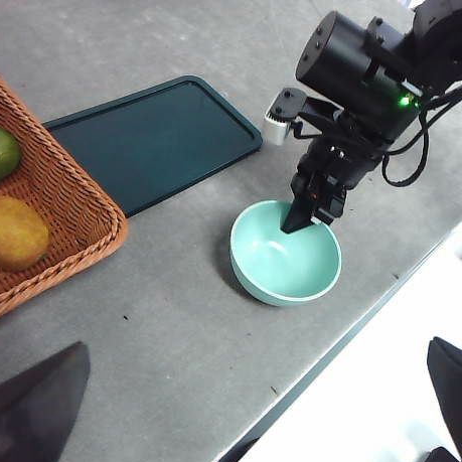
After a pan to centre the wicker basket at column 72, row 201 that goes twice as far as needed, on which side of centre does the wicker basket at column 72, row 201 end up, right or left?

right

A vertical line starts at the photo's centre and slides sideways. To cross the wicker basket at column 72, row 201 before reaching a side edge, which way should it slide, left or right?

left

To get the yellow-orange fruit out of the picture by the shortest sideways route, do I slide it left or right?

left

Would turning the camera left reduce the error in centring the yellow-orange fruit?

yes

